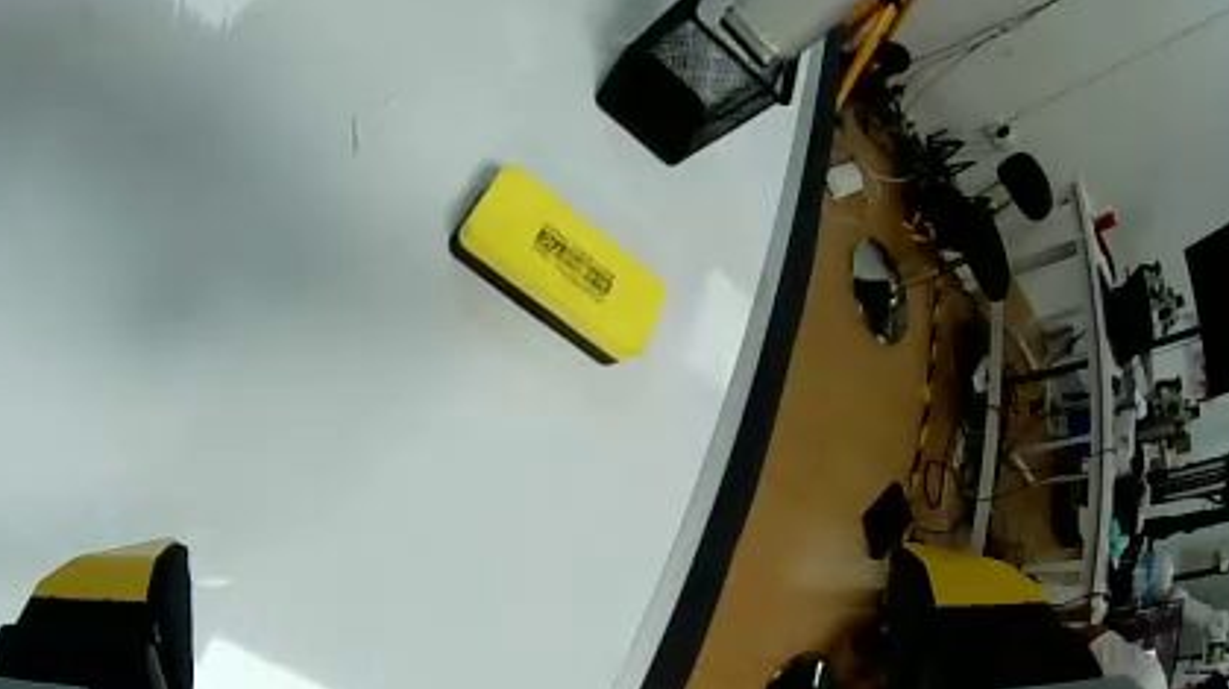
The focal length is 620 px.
Query: what depth is the glossy white whiteboard at (71, 268) at
Measure in centimetres.
Result: about 20.9 centimetres
Query: what depth is the yellow eraser at (520, 233) at
Measure in centimetres.
Result: about 29.0 centimetres
Query: Along whichever side is longest, how long is the yellow eraser at (520, 233)? Measure in centimetres.
Result: about 10.8 centimetres
Query: Please give distance of the yellow eraser at (520, 233) from the glossy white whiteboard at (71, 268). Measure in centimetres.
Result: about 20.8 centimetres
Query: will need to grip the yellow eraser at (520, 233), how wide is it
Measure in centimetres.
Result: about 5.4 centimetres
